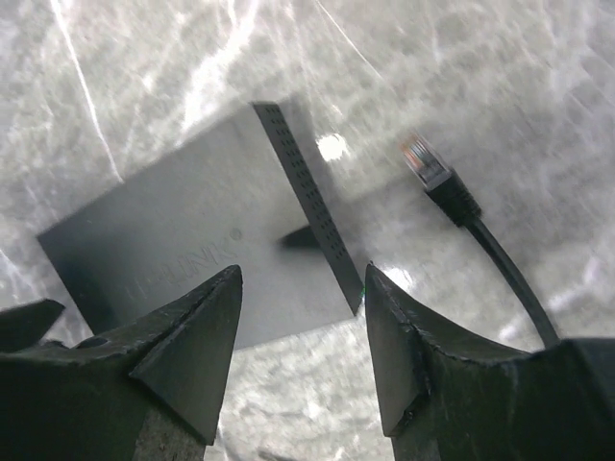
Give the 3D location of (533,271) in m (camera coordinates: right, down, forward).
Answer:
(0.092, 0.018, 0.157)

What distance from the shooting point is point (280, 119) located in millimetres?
165

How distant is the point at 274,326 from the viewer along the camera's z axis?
0.577ft

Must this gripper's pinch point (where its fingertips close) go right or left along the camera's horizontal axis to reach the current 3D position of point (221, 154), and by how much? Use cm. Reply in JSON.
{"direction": "left", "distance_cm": 3.3}

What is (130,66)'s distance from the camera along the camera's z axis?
0.620 ft

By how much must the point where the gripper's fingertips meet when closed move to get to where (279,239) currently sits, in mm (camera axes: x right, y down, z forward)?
(-10, -14, 12)

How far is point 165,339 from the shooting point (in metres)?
0.078

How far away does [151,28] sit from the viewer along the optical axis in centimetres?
17.9

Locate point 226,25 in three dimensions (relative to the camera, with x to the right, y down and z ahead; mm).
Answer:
(-39, -91, 168)

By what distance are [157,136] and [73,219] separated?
0.205ft

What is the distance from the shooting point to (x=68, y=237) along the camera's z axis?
204 millimetres

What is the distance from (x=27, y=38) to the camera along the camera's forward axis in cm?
20.4

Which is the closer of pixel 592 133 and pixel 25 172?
pixel 592 133

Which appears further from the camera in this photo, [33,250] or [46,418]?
[33,250]

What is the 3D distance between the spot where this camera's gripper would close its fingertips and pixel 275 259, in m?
0.020

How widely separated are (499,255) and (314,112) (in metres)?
0.099

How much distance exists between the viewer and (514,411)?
4.2 centimetres

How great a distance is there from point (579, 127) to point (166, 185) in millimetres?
169

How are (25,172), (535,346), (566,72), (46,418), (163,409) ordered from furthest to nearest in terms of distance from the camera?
(25,172) > (535,346) > (566,72) > (163,409) > (46,418)

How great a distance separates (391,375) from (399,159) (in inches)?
3.77

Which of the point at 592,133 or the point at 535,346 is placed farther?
the point at 535,346

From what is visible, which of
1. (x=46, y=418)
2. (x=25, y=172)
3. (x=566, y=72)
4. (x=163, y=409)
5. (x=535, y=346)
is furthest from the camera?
(x=25, y=172)

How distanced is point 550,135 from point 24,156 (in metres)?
0.283

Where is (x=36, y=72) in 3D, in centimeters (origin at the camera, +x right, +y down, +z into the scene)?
(-15.5, -8.7, 20.9)

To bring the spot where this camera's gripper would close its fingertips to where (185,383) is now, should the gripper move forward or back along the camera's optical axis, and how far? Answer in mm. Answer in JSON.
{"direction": "back", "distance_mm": 63}

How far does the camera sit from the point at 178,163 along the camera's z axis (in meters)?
0.166

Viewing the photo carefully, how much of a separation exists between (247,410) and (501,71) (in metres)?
0.226
